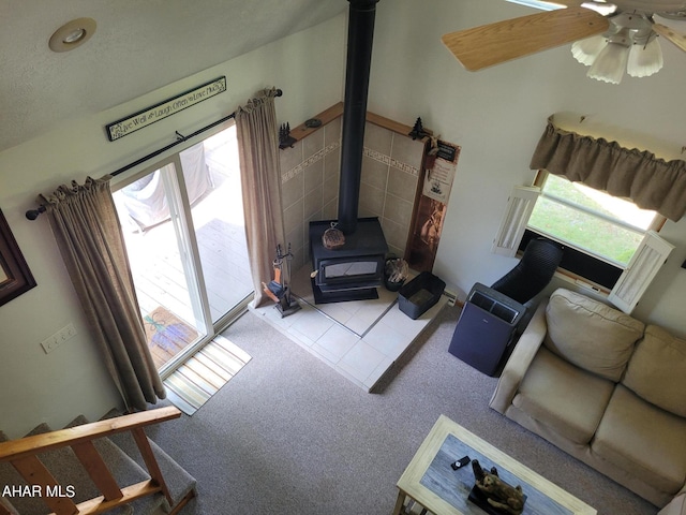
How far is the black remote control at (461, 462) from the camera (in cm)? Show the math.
Opposite edges: (451, 467), (470, 458)
Physical span across the line of sight ≈ 13.8 cm
Span in the image = √((470 − 451)² + (467 − 458)²) = 21 px
Focal length ≈ 510 px
Distance = focal length × physical span ÷ span in the image = 510 × 13.8 ÷ 21 = 335.1 cm
